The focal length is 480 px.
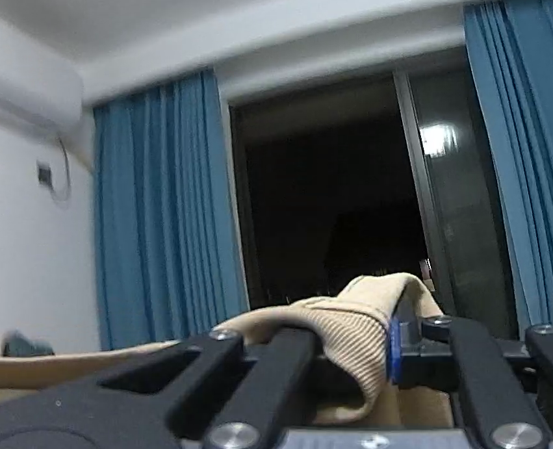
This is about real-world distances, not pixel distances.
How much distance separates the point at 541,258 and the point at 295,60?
4.676 ft

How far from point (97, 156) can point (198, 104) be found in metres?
0.657

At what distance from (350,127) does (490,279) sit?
0.997 m

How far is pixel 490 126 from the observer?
173.6cm

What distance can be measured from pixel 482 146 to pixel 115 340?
79.52 inches

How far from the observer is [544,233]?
161.9cm

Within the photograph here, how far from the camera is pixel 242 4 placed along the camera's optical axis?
2.071 metres

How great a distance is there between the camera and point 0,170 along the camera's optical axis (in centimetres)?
184.3

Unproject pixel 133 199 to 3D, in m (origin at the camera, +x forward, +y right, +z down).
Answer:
(2.423, -0.742, -0.119)

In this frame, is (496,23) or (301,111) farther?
(301,111)

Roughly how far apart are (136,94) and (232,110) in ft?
1.804

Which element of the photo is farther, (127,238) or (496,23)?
(127,238)

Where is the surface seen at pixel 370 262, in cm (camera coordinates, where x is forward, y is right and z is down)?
(226.4, 44.3, 18.3)

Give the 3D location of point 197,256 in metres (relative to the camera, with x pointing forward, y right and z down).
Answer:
(2.295, -0.378, 0.156)

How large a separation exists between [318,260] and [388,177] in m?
0.536

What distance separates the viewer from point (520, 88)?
1733 millimetres

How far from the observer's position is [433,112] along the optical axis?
208.6cm

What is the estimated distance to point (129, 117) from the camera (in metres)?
2.487

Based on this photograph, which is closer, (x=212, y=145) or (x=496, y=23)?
(x=496, y=23)

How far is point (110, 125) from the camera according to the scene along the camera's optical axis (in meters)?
2.521

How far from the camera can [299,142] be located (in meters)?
2.448
